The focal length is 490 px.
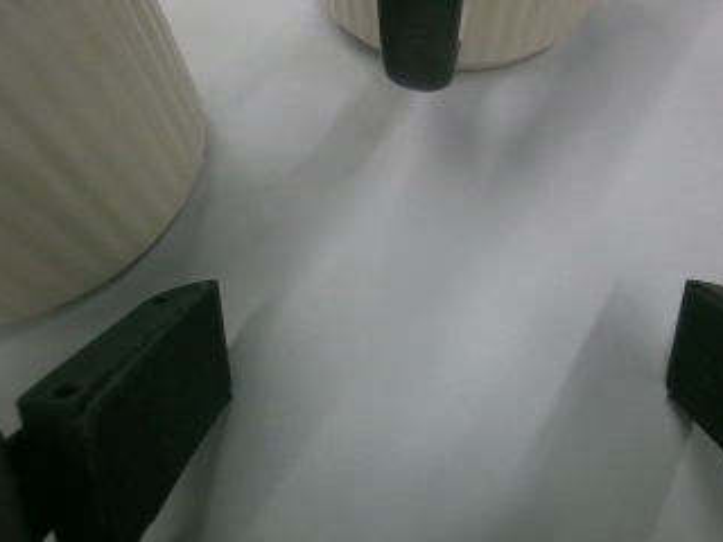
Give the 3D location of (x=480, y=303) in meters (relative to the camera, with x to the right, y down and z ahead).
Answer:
(0.026, 0.007, 0.106)

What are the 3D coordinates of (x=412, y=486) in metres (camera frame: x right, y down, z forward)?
(0.010, 0.040, 0.090)

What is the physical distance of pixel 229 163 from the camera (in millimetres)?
127

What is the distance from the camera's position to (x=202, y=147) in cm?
12.3

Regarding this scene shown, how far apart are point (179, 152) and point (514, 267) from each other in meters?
0.078

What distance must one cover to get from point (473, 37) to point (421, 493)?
10.9cm

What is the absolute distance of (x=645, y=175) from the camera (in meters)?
0.118

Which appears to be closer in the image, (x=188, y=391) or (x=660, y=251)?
(x=188, y=391)

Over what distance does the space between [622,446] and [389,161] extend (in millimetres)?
83

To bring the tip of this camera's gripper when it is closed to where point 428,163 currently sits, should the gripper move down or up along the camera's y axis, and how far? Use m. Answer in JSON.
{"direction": "up", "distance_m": 0.035}

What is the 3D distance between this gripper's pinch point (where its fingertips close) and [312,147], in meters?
0.052

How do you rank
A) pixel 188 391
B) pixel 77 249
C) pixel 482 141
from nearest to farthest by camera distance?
1. pixel 188 391
2. pixel 77 249
3. pixel 482 141

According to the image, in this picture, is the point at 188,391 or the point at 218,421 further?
the point at 218,421

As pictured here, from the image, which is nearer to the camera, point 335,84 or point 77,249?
point 77,249

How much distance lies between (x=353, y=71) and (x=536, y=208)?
0.216 ft

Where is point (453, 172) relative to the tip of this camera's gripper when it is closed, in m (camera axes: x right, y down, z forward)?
(0.004, -0.032, 0.010)

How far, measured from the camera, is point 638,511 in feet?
0.280

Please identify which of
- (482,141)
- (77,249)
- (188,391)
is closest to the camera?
(188,391)

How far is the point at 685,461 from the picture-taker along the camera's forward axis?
0.088m

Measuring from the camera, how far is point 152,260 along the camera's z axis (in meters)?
0.115

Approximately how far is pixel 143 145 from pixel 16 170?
0.024 m

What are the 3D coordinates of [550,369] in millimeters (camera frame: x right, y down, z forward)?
(39, 20, 98)

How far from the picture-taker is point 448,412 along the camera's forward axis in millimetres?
96

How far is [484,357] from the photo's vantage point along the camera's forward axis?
100 mm

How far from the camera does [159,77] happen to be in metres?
0.099

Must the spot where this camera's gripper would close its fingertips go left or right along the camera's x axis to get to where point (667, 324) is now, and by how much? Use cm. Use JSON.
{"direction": "right", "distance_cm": 4.8}

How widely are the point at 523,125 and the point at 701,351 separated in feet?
0.246
